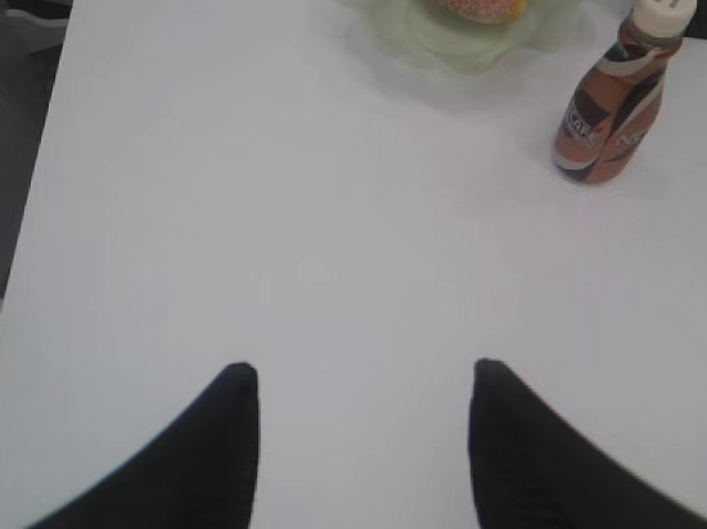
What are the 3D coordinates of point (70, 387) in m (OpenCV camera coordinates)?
(-0.198, 0.086, 0.450)

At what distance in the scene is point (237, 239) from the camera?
0.491 metres

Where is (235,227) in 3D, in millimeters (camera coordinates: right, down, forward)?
(-92, -29, 495)

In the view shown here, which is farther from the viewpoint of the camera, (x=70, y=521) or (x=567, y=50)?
(x=567, y=50)

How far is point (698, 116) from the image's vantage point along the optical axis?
518 millimetres

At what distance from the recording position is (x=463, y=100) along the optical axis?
53.4cm

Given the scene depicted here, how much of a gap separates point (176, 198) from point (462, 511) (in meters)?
0.313

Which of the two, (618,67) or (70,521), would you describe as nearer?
(70,521)

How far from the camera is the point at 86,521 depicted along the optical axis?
0.071 m

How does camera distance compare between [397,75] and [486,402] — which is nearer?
[486,402]

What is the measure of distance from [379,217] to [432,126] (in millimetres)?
96

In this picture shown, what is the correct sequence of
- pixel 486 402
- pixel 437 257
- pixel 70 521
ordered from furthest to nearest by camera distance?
pixel 437 257
pixel 486 402
pixel 70 521

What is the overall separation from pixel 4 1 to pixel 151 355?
1044mm

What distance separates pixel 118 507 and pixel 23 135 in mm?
1303

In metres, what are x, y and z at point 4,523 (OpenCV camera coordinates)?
(-0.224, 0.166, 0.415)

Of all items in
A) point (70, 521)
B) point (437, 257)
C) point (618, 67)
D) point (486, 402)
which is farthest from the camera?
point (437, 257)

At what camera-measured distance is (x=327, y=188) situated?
19.92 inches

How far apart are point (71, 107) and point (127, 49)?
76 mm

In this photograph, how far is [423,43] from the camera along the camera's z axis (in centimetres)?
55.9

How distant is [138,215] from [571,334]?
0.341 meters

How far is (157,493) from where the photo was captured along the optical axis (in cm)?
7.7

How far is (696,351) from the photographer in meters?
0.440

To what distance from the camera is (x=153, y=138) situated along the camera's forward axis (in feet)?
1.750
